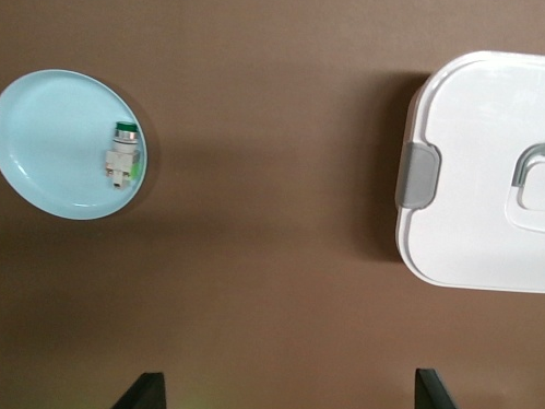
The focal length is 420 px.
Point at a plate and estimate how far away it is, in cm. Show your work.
Location: (55, 119)
Endpoints: (18, 193), (116, 95)
Size in pixels = √((116 - 18)² + (193 - 95)²) = 139 px
True size ≈ 18.0 cm
Depth = focal length · true size / size in pixels = 420 · 18.0 / 139 = 54.4 cm
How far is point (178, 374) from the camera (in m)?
0.652
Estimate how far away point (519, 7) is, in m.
0.509
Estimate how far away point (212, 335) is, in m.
0.633
